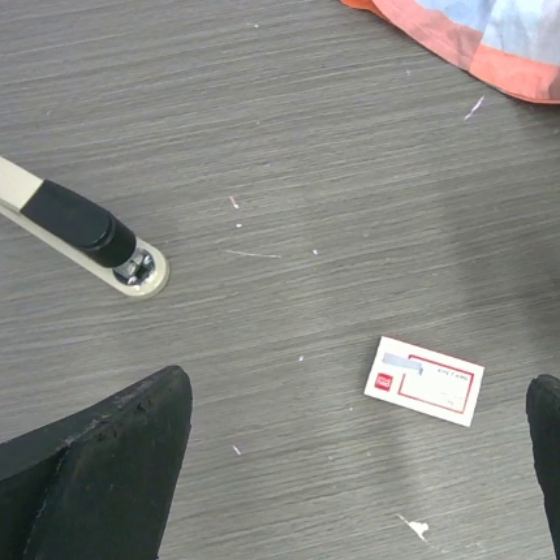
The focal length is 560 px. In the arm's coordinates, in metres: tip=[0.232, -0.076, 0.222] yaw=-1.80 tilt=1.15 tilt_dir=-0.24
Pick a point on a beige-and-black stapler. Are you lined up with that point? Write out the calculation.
Beige-and-black stapler: pixel (60, 238)
Spot straight below the gripper: (352, 436)
Gap right in the image ≈ -0.163 m
Gap up in the image ≈ 0.103 m
Image right, in the arm's axes = (cos(yaw), sin(yaw)) = (cos(-1.80), sin(-1.80)) = (-0.227, -0.974)
Image up, in the arm's axes = (-sin(yaw), cos(yaw)) = (0.974, -0.227)
Move = gap right · image right + gap up · image up = -0.163 · (-0.227, -0.974) + 0.103 · (0.974, -0.227) = (0.137, 0.135) m
Target = tip + move = (0.232, -0.076) + (0.137, 0.135) = (0.369, 0.059) m
Distance to move = √(0.137² + 0.135²) = 0.192 m
Lined up (within 0.02 m)? 0.192 ≥ 0.02, so no
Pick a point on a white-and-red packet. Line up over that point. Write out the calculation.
White-and-red packet: pixel (425, 380)
Spot straight below the gripper: (352, 436)
Gap right in the image ≈ 0.045 m
Gap up in the image ≈ 0.033 m
Image right, in the arm's axes = (cos(yaw), sin(yaw)) = (cos(-1.80), sin(-1.80)) = (-0.227, -0.974)
Image up, in the arm's axes = (-sin(yaw), cos(yaw)) = (0.974, -0.227)
Move = gap right · image right + gap up · image up = 0.045 · (-0.227, -0.974) + 0.033 · (0.974, -0.227) = (0.022, -0.051) m
Target = tip + move = (0.232, -0.076) + (0.022, -0.051) = (0.254, -0.127) m
Distance to move = √(0.022² + (-0.051)²) = 0.056 m
Lined up to begin with (within 0.02 m)? 0.056 ≥ 0.02, so no
